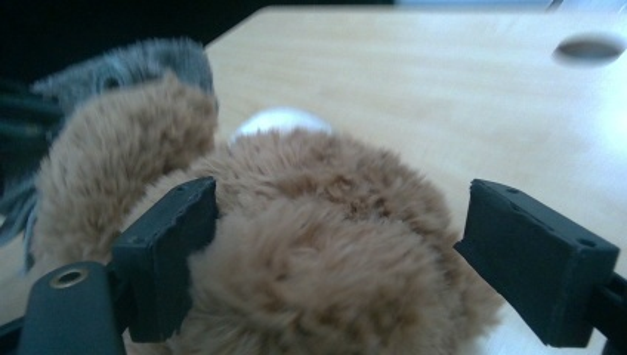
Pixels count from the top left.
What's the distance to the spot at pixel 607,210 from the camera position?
Approximately 20.0 cm.

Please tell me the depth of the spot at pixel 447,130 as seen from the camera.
Its depth is about 28.8 cm.

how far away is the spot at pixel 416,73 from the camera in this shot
Its depth is about 36.5 cm.

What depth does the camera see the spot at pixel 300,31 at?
It's 55.3 cm away.

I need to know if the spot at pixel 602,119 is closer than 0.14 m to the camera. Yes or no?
no

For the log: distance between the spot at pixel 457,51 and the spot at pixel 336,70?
That's roughly 14.7 cm.

